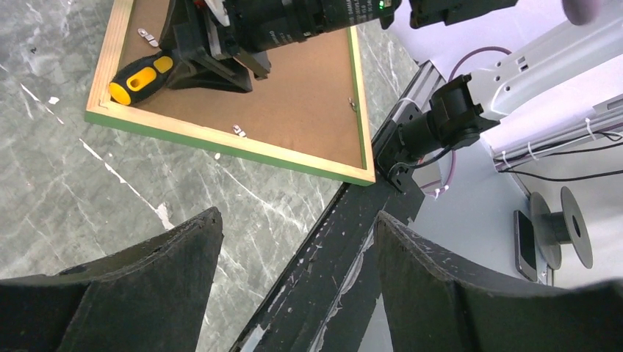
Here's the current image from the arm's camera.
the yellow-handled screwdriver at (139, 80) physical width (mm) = 31
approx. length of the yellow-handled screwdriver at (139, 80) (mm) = 60
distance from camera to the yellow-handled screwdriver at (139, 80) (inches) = 10.6
